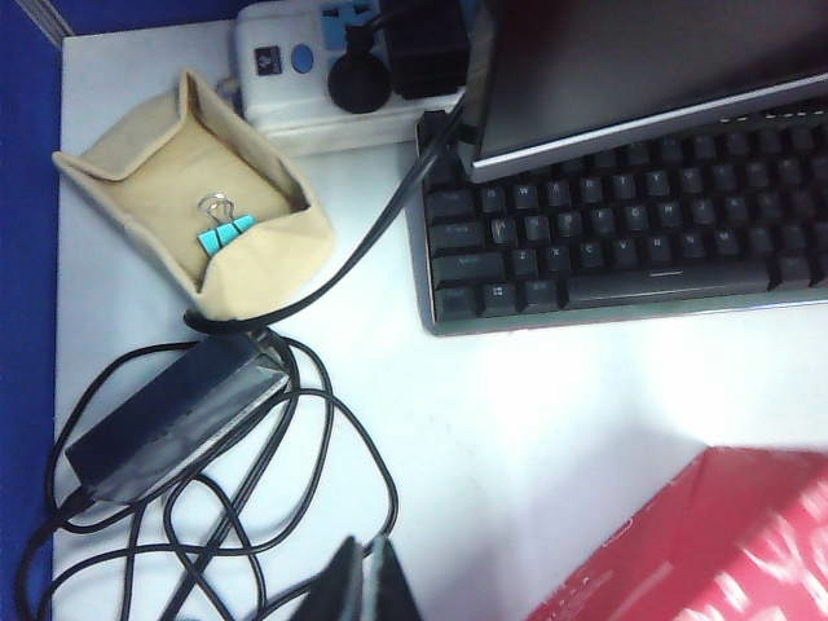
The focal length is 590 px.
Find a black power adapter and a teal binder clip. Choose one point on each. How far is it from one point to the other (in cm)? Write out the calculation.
Black power adapter: at (175, 414), depth ≈ 29.4 cm
Teal binder clip: at (223, 232), depth ≈ 34.8 cm
Offset in the image plane ≈ 9.8 cm
Depth offset = 34.8 − 29.4 = 5.4 cm
Straight-line distance = √(offset in the image plane² + depth offset²) = √(9.8² + 5.4²) = 11.2 cm
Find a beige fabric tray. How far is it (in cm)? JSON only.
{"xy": [157, 170], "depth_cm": 36.7}
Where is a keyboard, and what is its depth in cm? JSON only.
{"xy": [621, 233], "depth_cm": 33.8}
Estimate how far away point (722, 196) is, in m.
0.34
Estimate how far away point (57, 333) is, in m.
0.35
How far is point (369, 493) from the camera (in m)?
0.34
